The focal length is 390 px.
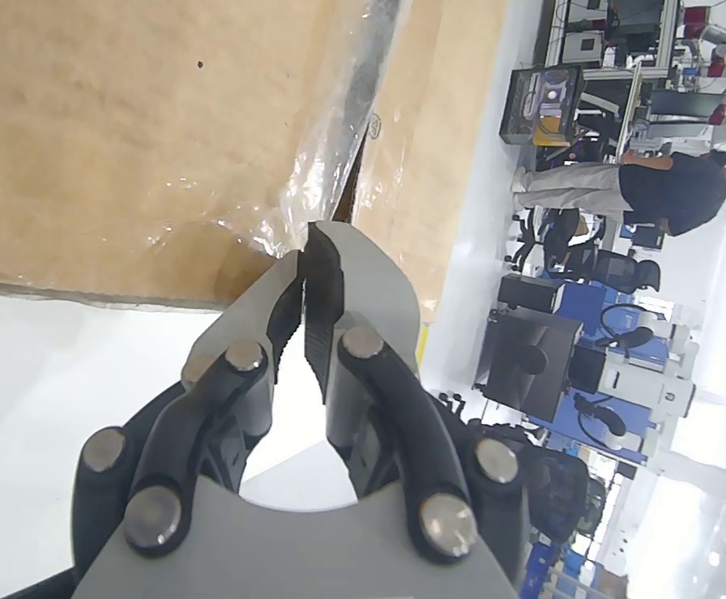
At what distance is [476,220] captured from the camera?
273.9 cm

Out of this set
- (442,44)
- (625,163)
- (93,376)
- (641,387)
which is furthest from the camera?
(641,387)

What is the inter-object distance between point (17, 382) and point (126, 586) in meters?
0.23

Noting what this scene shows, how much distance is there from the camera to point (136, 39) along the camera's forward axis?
3.17 inches

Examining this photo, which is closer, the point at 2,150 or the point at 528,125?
the point at 2,150

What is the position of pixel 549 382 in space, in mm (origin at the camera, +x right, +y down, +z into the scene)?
(1509, 685, 3469)

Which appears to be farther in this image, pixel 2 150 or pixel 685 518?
pixel 685 518

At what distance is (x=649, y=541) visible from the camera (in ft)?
17.35

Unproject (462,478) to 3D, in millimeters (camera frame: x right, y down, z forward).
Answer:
(16, 30, 70)

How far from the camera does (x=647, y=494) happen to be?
208.72 inches

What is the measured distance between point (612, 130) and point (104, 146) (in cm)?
345.4

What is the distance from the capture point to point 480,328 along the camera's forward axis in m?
3.51

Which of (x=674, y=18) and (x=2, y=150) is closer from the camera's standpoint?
(x=2, y=150)

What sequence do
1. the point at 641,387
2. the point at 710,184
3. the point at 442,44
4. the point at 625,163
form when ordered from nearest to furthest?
the point at 442,44, the point at 710,184, the point at 625,163, the point at 641,387

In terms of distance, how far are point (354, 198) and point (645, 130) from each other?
379.9cm

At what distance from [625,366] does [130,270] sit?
3.94 meters

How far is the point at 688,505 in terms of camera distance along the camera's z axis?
5.13m

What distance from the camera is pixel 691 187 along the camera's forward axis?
2534 millimetres

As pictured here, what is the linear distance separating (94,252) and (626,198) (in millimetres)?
3541

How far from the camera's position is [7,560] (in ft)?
0.74

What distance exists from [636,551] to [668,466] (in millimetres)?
1159

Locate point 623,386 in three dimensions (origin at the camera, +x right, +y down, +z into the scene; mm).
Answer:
(2035, 683, 3343)

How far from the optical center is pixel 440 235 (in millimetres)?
237
